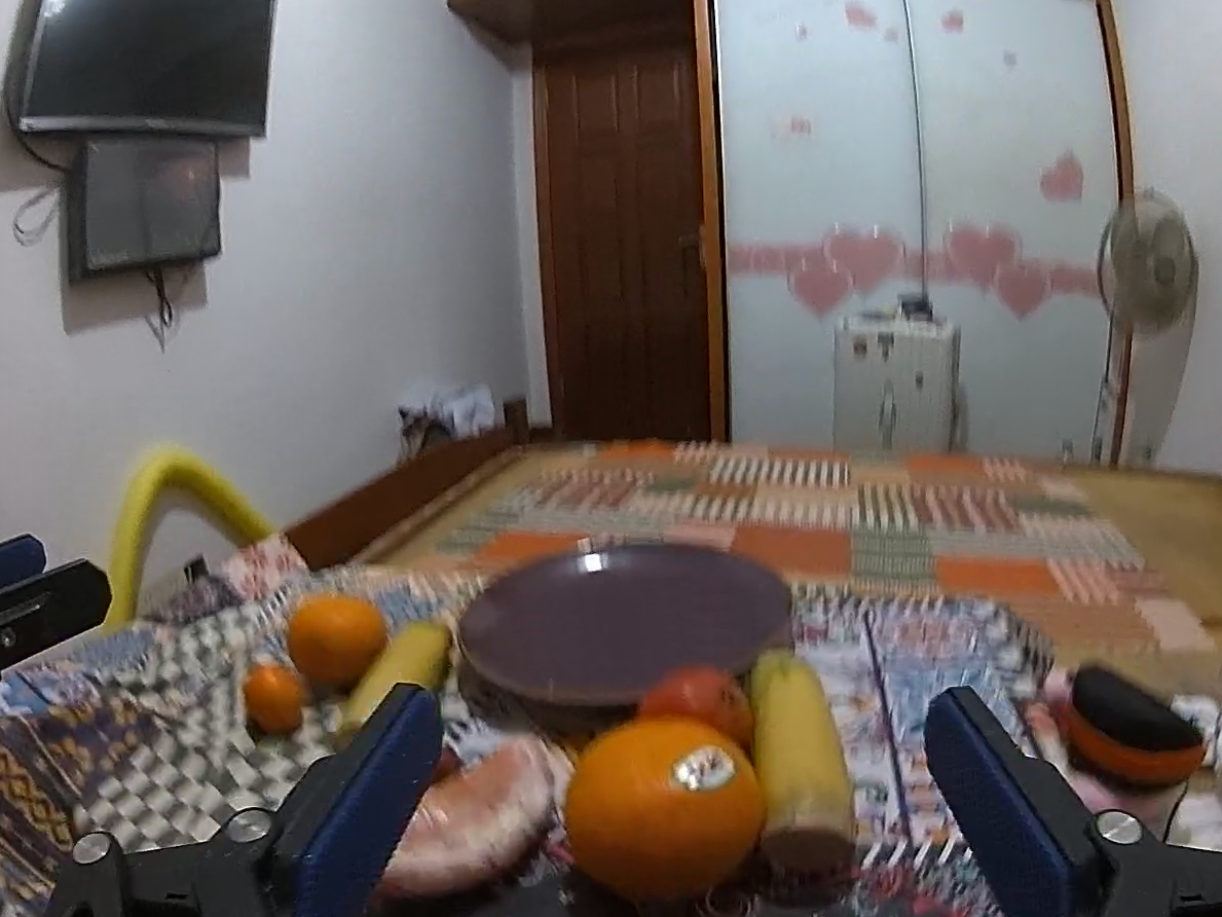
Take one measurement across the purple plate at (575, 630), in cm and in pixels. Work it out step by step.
True size ≈ 18.9 cm
Edge pixels: (464, 656), (790, 592)
Apparent size = sqrt((790 - 464)^2 + (656 - 592)^2) = 332 px
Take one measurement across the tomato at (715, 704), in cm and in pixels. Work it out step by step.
True size ≈ 4.2 cm
Edge pixels: (657, 684), (754, 718)
Apparent size = sqrt((754 - 657)^2 + (718 - 684)^2) = 103 px
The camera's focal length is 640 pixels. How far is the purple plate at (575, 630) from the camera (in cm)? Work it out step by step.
Depth = focal length * true size / apparent size = 640 * 18.9 / 332 = 36.4 cm
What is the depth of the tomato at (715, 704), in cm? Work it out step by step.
Depth = focal length * true size / apparent size = 640 * 4.2 / 103 = 26.1 cm
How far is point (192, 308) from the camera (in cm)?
108.6
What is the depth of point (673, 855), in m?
0.17
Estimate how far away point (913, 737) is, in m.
0.27
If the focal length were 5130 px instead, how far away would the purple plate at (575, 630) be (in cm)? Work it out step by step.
Depth = focal length * true size / apparent size = 5130 * 18.9 / 332 = 292.0 cm
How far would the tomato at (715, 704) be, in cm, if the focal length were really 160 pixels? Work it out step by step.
Depth = focal length * true size / apparent size = 160 * 4.2 / 103 = 6.5 cm
